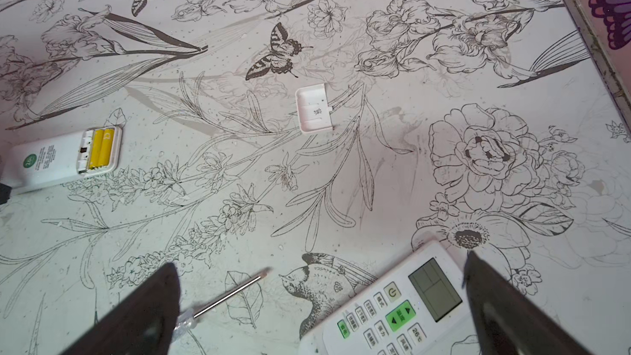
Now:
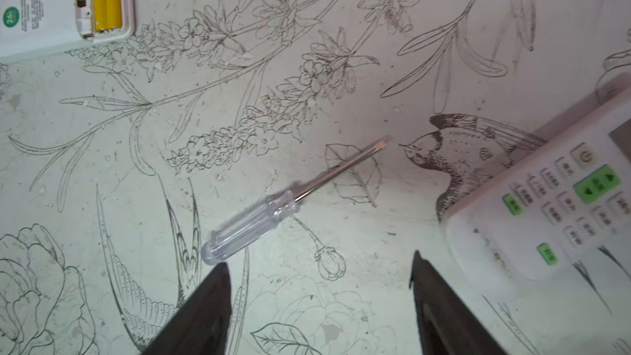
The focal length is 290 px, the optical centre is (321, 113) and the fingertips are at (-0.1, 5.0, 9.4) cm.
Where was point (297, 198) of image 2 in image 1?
[195, 315]
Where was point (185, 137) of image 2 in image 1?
[125, 257]
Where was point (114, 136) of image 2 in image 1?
[72, 252]
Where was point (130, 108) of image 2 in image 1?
[92, 230]
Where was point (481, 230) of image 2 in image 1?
[320, 350]
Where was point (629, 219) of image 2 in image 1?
[421, 346]
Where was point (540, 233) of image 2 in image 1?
out of view
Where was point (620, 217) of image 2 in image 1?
[415, 344]
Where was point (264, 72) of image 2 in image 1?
[195, 210]
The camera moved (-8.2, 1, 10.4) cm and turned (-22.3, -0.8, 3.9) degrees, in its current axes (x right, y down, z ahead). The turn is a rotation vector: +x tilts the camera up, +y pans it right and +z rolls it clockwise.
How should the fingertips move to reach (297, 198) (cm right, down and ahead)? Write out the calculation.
Same point in image 1: (195, 315)
Lens distortion: small
With the camera's turn undone = (195, 315) rotated by (22.3, 0.8, -3.9) degrees = (228, 183)
Disparity in x = 228 - 297 = -69 px
Pixels from centre = 228 - 321 = -93 px
Depth = (focal length × move right - pixels from centre × move ahead) / disparity = (290 × (-8.2) - (-93) × 10.4) / (-69) = (-2378 - (-967.2)) / (-69) = -1410.8 / (-69) = 20.4 cm
Right of the camera ≈ -1.7 cm
Down from the camera ≈ 5.6 cm
Offset = (right, down, depth) - fingertips = (-1.7, 5.6, 20.4) - (-0.1, 5.0, 9.4) = (-1.6, 0.6, 11.0) cm
Between the fingers? no
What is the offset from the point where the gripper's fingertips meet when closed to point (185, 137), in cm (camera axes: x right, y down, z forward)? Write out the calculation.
Same point in image 1: (125, 257)
Lens distortion: small, but non-square pixels can throw off triangulation
Estimated depth ≈ 22.0 cm
Right of the camera = (x - centre x) × depth / focal length = (185 - 321) × 22.0 / 290 = -10.3 cm
Down from the camera = (y - centre y) × depth / focal length = (137 - 113) × 22.0 / 290 = 1.8 cm
Offset = (right, down, depth) - fingertips = (-10.3, 1.8, 22.0) - (-0.1, 5.0, 9.4) = (-10.2, -3.2, 12.6) cm
Between the fingers? no
